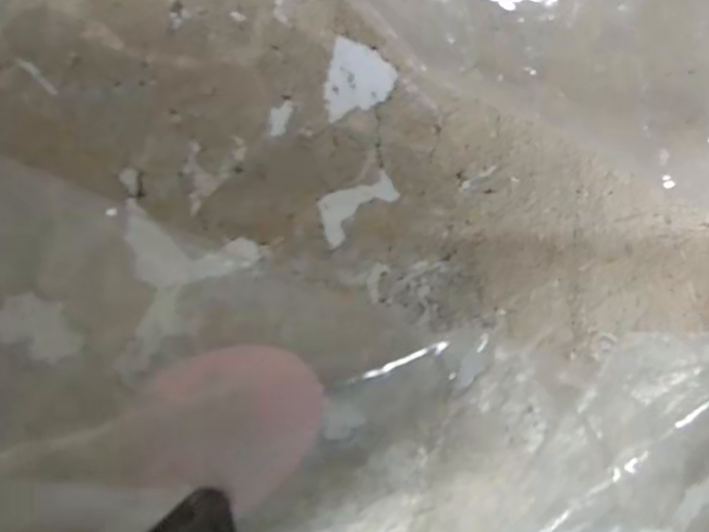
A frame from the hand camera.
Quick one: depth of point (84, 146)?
13.1 cm
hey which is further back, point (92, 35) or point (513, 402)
point (513, 402)
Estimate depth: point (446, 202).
14.4 cm
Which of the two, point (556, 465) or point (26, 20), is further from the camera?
point (556, 465)
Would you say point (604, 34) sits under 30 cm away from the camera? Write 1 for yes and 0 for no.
1
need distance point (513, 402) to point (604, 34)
8.0 cm
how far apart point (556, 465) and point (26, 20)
12.6 cm
